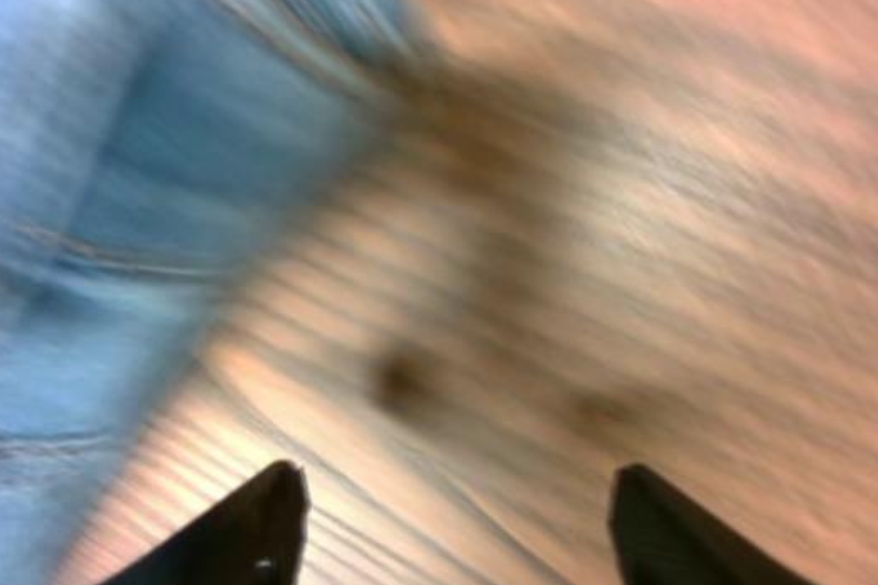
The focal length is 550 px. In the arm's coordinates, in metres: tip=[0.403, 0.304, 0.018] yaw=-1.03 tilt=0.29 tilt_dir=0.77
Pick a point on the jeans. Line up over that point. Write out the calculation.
Jeans: at (145, 115)
Spot straight below the gripper: (464, 435)
Gap right in the image ≈ -0.069 m
Gap up in the image ≈ 0.068 m
Image right, in the arm's axes = (cos(yaw), sin(yaw)) = (cos(-1.03), sin(-1.03)) = (0.515, -0.857)
Image up, in the arm's axes = (-sin(yaw), cos(yaw)) = (0.857, 0.515)
Move = gap right × image right + gap up × image up = -0.069 × (0.515, -0.857) + 0.068 × (0.857, 0.515) = (0.023, 0.094) m
New position = tip + move = (0.403, 0.304) + (0.023, 0.094) = (0.426, 0.398) m
Length of the move = √(0.023² + 0.094²) = 0.097 m
Lined up before the move (within 0.02 m)? 0.097 ≥ 0.02, so no
